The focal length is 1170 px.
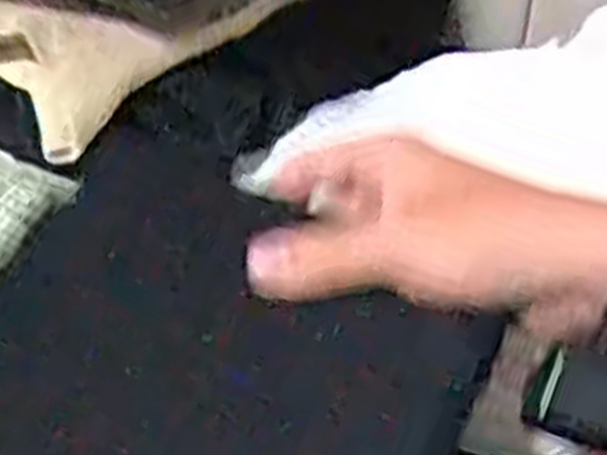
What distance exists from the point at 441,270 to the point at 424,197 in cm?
2.7

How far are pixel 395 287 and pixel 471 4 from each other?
1.421ft

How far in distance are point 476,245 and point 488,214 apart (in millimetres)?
12

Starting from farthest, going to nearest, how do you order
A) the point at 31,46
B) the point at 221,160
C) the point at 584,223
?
1. the point at 221,160
2. the point at 31,46
3. the point at 584,223

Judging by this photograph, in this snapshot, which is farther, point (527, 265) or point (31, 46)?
point (31, 46)

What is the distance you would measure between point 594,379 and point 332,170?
125mm

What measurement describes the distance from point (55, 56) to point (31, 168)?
7.7cm

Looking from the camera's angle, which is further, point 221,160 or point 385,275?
point 221,160

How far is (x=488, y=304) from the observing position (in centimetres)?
43.1

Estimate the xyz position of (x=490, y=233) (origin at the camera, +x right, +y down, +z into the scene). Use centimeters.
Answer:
(6.6, 0.2, 42.5)

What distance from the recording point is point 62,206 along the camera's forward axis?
0.604m

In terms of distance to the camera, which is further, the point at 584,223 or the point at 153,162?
the point at 153,162

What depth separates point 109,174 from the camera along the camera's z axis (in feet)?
1.999

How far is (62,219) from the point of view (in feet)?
1.989

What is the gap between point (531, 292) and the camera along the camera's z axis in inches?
16.80

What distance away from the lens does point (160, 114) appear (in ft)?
2.010

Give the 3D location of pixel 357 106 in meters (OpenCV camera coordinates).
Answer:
(0.030, -0.069, 0.669)

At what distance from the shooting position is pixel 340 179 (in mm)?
465

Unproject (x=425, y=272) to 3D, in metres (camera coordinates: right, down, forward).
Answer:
(0.044, 0.016, 0.432)

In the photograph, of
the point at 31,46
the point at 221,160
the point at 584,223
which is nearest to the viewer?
the point at 584,223

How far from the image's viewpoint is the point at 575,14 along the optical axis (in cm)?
84.7

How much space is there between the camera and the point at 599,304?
422 millimetres
